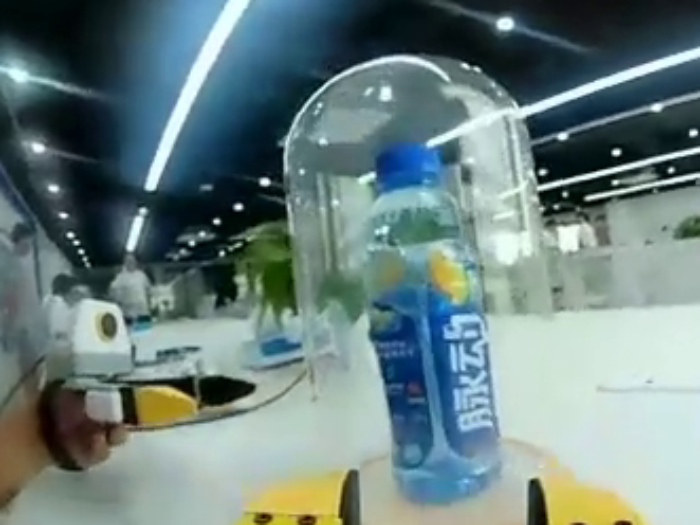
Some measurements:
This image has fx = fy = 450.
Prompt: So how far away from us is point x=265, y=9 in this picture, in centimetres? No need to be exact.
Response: 278 cm

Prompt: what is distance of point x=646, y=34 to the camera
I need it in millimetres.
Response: 2726 mm

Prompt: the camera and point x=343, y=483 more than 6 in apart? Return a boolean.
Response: false

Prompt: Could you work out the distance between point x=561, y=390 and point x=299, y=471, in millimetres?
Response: 305 mm

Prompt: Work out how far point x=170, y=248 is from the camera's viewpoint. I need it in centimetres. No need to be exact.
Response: 528 cm

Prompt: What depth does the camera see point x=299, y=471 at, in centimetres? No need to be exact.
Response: 36 cm

